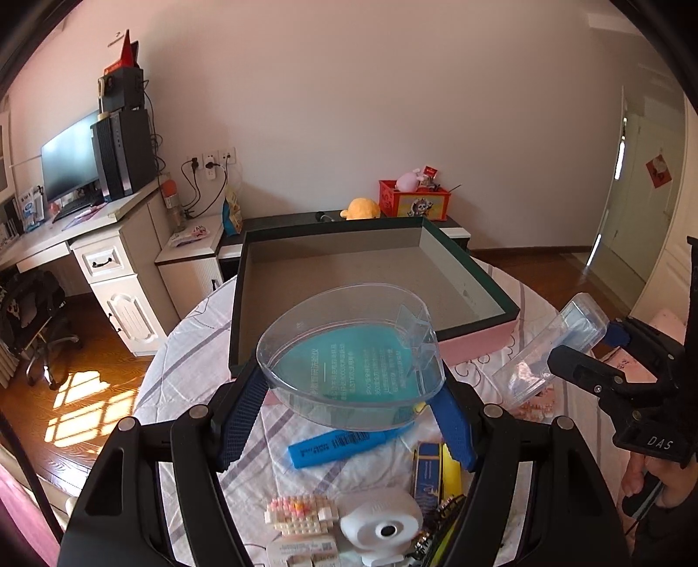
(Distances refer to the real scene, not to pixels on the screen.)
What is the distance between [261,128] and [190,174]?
420 mm

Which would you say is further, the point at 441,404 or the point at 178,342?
the point at 178,342

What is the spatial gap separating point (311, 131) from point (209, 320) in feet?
3.824

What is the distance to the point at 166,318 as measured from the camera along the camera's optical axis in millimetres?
1032

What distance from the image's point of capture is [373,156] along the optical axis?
128.6cm

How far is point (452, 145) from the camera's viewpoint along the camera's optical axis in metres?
1.312

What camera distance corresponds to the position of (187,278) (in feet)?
3.397

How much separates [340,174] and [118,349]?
5.093 ft

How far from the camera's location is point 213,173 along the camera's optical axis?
3.710 feet

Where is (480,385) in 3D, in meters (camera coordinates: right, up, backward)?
(0.138, -0.099, -0.232)

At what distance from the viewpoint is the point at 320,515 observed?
113 millimetres

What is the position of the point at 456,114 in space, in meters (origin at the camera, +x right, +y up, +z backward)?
(0.639, 0.983, -1.199)

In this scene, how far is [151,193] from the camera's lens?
3.078 ft

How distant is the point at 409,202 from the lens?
4.087 feet

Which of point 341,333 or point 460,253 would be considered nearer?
point 341,333

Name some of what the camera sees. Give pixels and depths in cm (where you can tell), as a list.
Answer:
- striped bedcover (196, 349): 26.1 cm
- clear oval case (349, 349)
- white round gadget (379, 521)
- blue marker (340, 445): 18.1 cm
- block model (301, 514): 11.0 cm

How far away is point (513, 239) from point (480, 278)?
6.524 feet

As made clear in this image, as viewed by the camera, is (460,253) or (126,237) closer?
(460,253)
